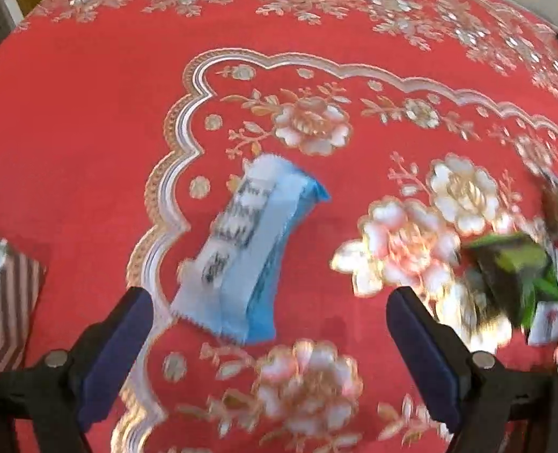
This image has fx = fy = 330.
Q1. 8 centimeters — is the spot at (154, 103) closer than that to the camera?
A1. no

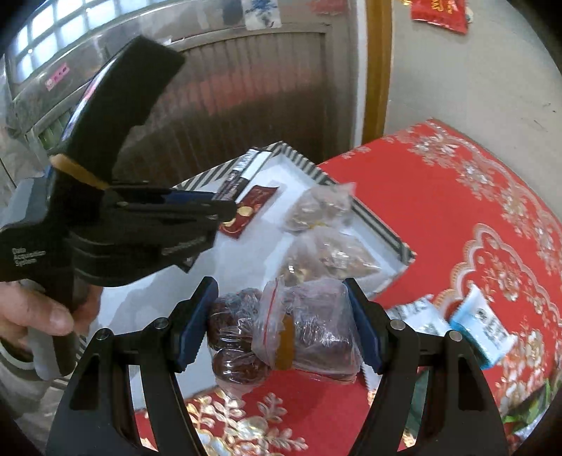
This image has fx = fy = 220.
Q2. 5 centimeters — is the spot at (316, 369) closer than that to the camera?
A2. no

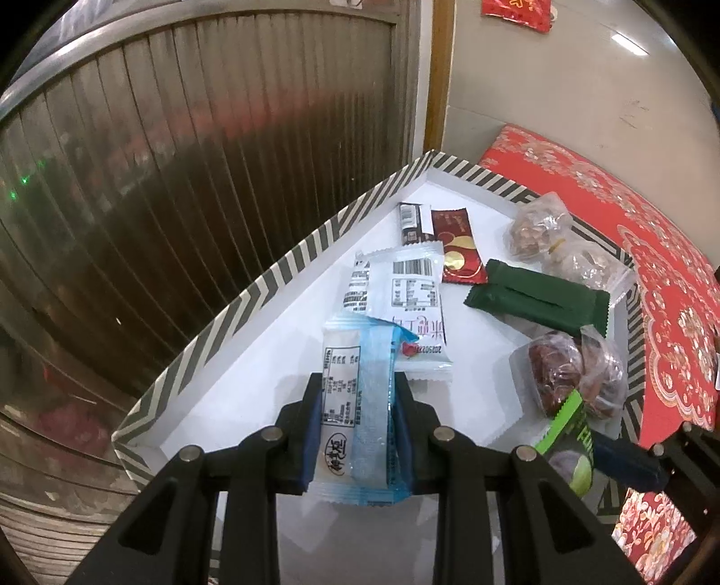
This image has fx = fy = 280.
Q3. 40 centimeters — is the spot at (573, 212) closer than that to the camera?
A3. yes

